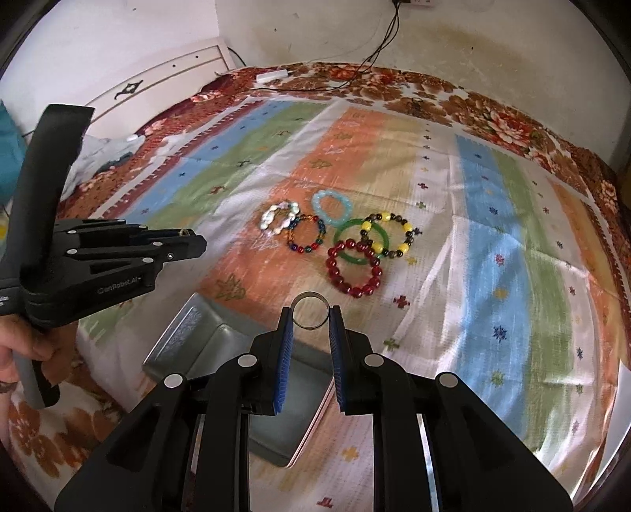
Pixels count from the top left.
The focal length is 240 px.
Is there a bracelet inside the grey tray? No, there is no bracelet in the tray.
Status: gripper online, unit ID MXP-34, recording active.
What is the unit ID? The unit ID is MXP-34.
The open grey tin seen at <221, 354> is how far from the camera (mm)? Format: JSON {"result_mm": 222}
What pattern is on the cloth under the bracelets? It has wide multicoloured stripes with small scattered motifs.
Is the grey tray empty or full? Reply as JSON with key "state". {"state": "empty"}
